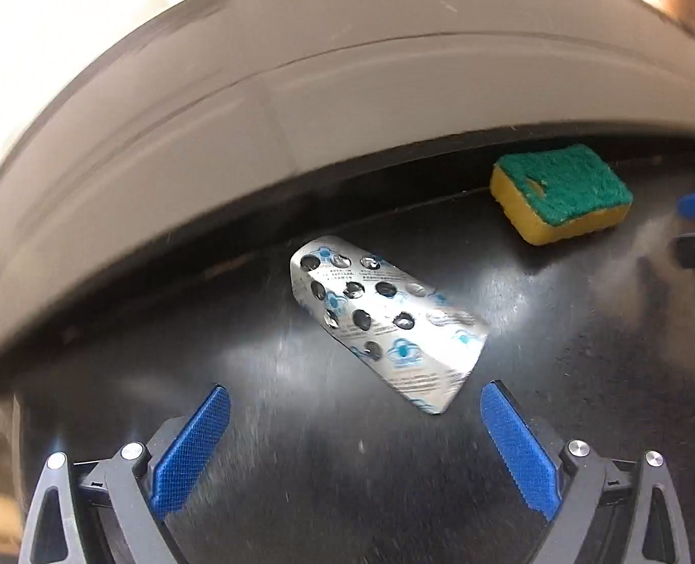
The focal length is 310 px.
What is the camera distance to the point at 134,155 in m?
0.137

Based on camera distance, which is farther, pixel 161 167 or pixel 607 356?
pixel 161 167

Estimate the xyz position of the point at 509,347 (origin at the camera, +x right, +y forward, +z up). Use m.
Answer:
(0.085, 0.145, -0.034)

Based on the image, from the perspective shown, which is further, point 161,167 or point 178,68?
point 161,167

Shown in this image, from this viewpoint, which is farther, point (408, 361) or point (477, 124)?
point (477, 124)

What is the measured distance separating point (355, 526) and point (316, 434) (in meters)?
0.052

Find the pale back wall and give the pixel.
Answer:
(199, 136)

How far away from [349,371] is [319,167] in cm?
12.2

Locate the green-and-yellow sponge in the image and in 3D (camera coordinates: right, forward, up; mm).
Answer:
[562,194], at (131, 152, 55)

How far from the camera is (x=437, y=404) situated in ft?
0.448

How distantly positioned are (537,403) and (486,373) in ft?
0.109

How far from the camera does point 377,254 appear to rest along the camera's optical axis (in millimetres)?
191

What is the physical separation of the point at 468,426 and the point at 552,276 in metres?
0.103

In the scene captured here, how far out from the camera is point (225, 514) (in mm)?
126

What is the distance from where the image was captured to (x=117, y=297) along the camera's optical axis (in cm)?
20.7

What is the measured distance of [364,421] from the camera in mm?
143

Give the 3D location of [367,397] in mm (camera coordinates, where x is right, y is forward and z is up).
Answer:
(10, 149, -58)

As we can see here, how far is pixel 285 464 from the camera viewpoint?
0.453ft

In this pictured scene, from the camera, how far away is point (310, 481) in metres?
0.131

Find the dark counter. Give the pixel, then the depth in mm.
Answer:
[352, 501], 123 mm
